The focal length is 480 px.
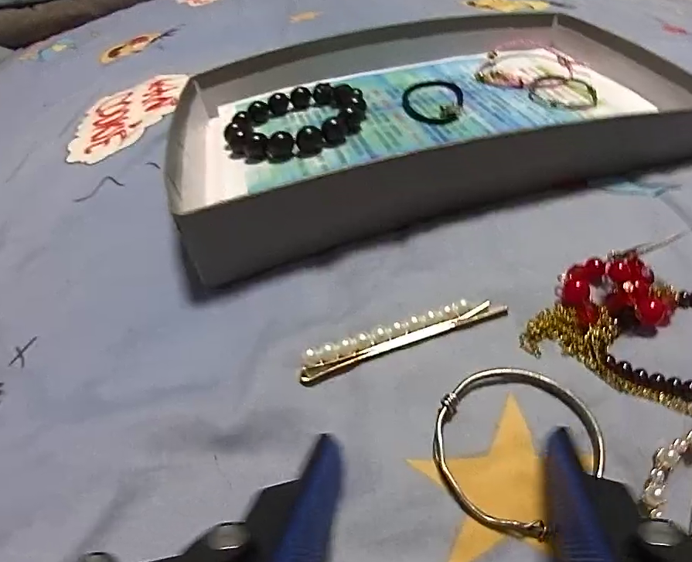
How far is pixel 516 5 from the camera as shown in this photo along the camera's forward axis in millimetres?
495

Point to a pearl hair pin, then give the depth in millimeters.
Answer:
(399, 328), 152 millimeters

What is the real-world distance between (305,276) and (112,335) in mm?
82

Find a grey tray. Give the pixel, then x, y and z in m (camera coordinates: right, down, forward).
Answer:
(445, 186), at (0.038, -0.037, 0.182)

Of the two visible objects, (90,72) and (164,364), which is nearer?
(164,364)

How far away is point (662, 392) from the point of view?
0.383 ft

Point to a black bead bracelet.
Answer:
(294, 121)

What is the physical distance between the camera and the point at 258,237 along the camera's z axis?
0.175m

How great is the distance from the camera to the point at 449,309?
0.504 feet

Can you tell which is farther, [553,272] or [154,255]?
[154,255]

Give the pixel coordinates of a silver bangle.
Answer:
[514,448]

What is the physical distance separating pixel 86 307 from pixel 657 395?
22.1 centimetres

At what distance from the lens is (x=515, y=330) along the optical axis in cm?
14.4

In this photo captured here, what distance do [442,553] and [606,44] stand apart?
348mm

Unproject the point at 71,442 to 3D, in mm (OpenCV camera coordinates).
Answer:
(-93, 48, 131)

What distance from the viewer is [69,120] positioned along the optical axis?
1.211ft

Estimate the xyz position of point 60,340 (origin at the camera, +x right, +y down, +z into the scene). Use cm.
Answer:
(-12.4, 2.1, 17.6)

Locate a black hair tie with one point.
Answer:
[434, 98]

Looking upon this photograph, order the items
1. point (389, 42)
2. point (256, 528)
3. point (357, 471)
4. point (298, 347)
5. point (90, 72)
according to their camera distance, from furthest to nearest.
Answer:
1. point (90, 72)
2. point (389, 42)
3. point (298, 347)
4. point (357, 471)
5. point (256, 528)

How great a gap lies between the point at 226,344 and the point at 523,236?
118 mm

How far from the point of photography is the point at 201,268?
0.581 ft

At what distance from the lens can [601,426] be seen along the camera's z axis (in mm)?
115
